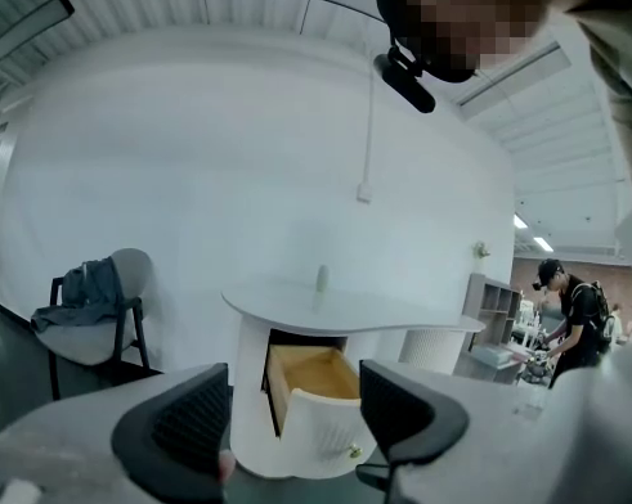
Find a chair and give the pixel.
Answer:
(85, 343)

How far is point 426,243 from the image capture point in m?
1.25

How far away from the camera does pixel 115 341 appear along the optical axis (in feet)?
1.41

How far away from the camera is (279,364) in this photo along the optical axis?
1.384ft

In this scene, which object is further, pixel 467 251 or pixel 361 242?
pixel 467 251

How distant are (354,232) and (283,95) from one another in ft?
3.01

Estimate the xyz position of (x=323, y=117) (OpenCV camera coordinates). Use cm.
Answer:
(6.5, -80.5, 104.4)

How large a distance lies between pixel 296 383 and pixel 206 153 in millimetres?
1124

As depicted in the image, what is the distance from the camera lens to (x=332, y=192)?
1.06 meters

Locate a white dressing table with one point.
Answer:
(349, 310)

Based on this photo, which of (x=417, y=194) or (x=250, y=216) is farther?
(x=417, y=194)

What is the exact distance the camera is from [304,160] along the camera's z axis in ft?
3.33

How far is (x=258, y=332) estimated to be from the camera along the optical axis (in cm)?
49.3

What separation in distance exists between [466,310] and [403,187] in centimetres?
110.3

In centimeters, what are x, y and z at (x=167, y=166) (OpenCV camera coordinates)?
(-76.9, -47.4, 80.9)

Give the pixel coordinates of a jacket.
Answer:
(84, 284)

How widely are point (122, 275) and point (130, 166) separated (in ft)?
2.02

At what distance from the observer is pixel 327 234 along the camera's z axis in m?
1.05

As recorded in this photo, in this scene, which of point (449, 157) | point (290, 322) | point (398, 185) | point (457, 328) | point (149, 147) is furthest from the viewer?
point (449, 157)

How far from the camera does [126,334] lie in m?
0.54
